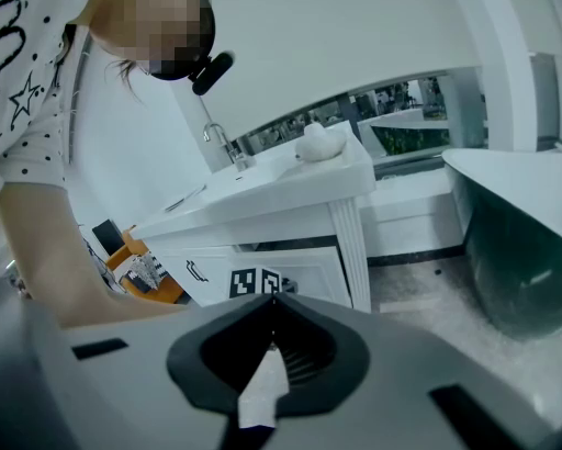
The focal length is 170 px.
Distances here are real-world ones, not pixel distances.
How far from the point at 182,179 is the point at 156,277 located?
715 millimetres

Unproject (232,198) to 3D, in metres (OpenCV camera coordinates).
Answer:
(-0.095, -0.052, 0.310)

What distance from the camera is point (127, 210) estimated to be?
1.646 metres

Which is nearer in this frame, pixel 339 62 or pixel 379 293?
pixel 339 62

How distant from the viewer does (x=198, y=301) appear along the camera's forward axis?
3.064 ft

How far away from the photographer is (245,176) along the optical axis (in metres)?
0.716

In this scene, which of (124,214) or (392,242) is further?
(124,214)

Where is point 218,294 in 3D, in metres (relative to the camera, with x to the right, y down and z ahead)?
(-0.287, 0.331, 0.726)

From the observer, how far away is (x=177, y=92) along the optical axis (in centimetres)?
68.5

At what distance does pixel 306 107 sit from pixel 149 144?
1.118 m

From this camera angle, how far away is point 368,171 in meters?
0.204

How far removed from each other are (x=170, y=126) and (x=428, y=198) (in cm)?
147.4

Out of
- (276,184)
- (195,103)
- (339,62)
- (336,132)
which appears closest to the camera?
(276,184)

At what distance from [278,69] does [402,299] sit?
4.579 ft

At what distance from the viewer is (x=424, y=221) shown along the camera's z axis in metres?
0.702

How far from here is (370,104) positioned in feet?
3.867

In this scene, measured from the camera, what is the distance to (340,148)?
0.367 m

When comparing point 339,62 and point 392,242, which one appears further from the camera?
point 392,242

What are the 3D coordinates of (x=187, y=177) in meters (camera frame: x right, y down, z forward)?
(-0.637, -0.316, 0.996)

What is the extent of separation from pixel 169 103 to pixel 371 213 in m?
1.290

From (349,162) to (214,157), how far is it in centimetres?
95.3

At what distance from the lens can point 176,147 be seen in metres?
0.877

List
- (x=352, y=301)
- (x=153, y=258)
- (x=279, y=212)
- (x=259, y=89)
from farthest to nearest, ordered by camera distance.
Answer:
(x=153, y=258) → (x=259, y=89) → (x=352, y=301) → (x=279, y=212)
